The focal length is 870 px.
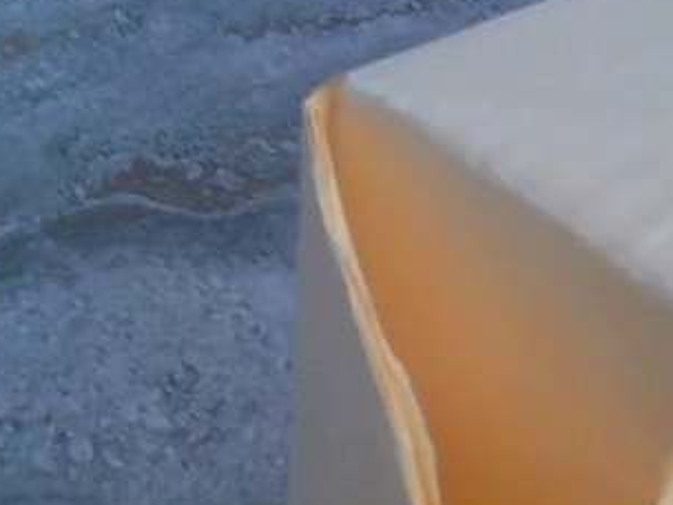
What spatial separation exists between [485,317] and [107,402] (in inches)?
4.14

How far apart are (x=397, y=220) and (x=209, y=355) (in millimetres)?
102

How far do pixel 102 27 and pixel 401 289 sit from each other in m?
0.15

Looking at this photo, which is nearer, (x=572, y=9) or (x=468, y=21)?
(x=572, y=9)

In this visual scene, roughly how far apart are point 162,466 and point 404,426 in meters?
0.10

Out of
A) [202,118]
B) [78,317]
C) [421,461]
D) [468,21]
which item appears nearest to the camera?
[421,461]

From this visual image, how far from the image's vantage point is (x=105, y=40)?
0.657ft

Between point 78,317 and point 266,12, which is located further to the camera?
point 266,12

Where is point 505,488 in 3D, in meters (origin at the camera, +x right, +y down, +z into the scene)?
(0.013, 0.019, 0.067)

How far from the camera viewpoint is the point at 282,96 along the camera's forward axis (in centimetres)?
20.6

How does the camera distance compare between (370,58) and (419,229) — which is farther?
(370,58)

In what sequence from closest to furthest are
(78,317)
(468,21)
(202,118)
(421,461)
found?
(421,461)
(78,317)
(202,118)
(468,21)

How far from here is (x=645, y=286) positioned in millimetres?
54

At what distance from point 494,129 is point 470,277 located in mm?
11

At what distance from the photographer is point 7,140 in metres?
0.18

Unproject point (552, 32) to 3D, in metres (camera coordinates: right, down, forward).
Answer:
(0.019, -0.019, 0.077)

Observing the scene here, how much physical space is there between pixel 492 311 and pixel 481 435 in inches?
0.42

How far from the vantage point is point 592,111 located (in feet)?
0.22

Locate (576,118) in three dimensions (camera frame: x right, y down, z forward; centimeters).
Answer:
(1.8, -1.0, 6.6)

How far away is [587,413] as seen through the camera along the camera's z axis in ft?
0.20

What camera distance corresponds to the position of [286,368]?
168 millimetres

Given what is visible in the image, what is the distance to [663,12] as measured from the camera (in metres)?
0.08

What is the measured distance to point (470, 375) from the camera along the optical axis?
6.7 cm
